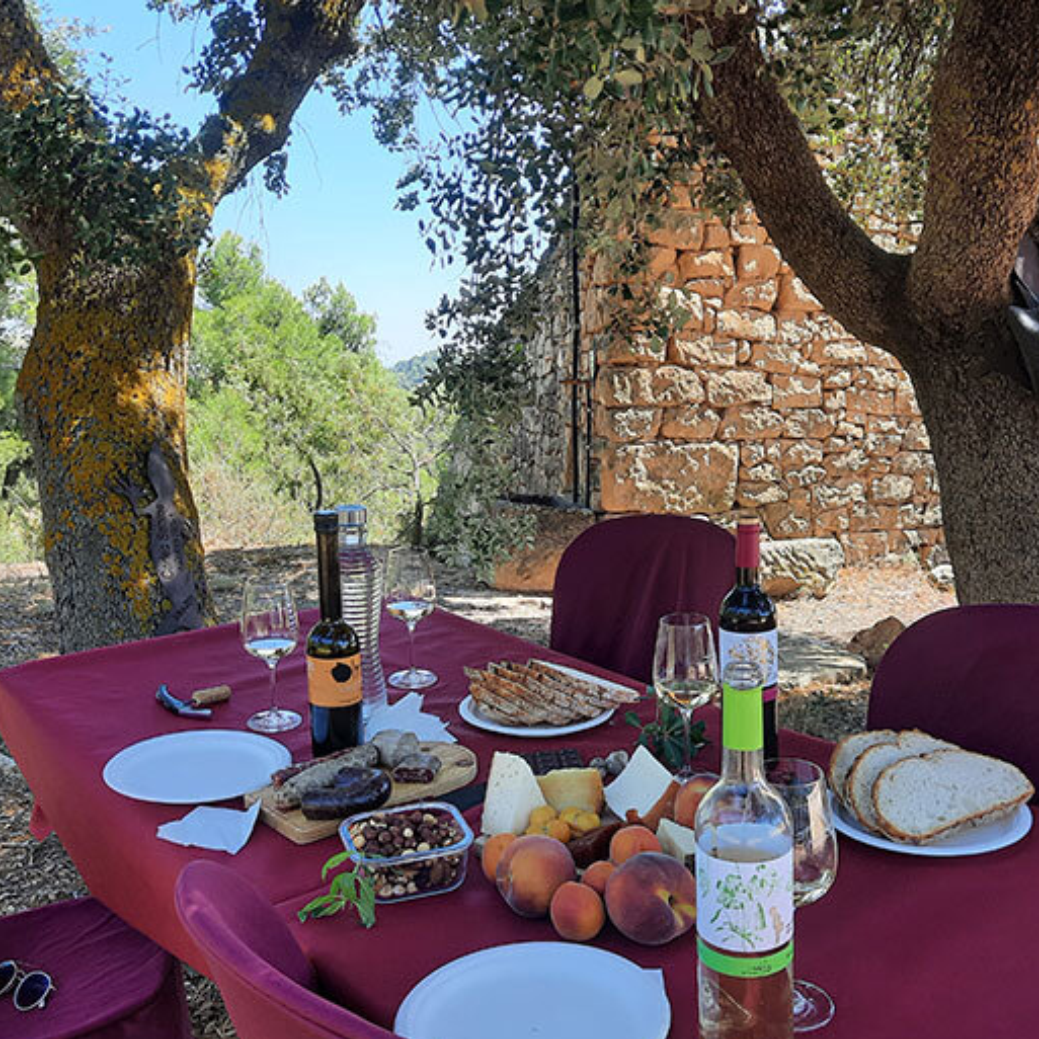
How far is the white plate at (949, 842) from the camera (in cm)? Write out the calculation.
Endpoints: (835, 829), (1030, 832)
Real size ≈ 26.1 cm
Size in pixels = sqrt((1030 - 835)^2 + (832 - 829)^2) = 195 px
Focal length ≈ 990 px
Distance = focal length * real size / size in pixels = 990 * 26.1 / 195 = 132.5 cm
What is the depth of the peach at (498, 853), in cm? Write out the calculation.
Endpoints: (512, 833), (488, 880)
Real size ≈ 6.5 cm
Size in pixels = sqrt((512 - 488)^2 + (880 - 833)^2) = 53 px
Distance = focal length * real size / size in pixels = 990 * 6.5 / 53 = 121.4 cm
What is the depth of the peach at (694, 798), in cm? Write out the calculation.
Endpoints: (701, 774), (678, 825)
Real size ≈ 6.9 cm
Size in pixels = sqrt((701 - 678)^2 + (825 - 774)^2) = 56 px
Distance = focal length * real size / size in pixels = 990 * 6.9 / 56 = 122.0 cm
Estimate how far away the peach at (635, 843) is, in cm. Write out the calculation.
Endpoints: (609, 855), (659, 841)
Real size ≈ 6.3 cm
Size in pixels = sqrt((659 - 609)^2 + (855 - 841)^2) = 52 px
Distance = focal length * real size / size in pixels = 990 * 6.3 / 52 = 119.9 cm
